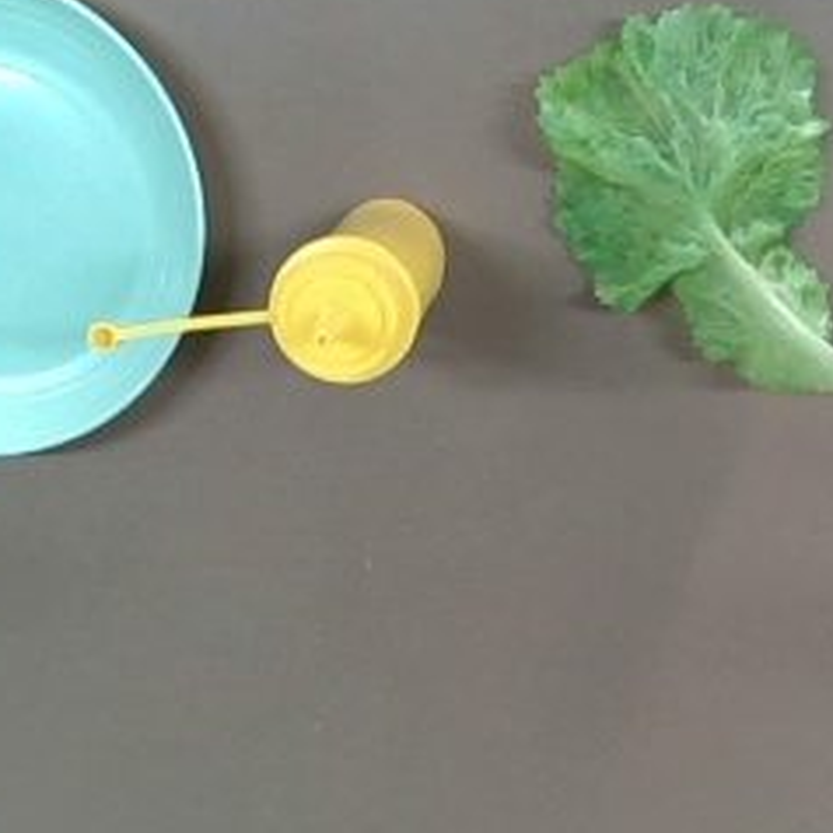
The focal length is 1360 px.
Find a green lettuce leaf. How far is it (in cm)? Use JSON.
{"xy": [687, 131], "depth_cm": 53.5}
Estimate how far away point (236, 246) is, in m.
0.568
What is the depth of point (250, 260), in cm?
56.9
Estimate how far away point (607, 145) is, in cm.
53.2
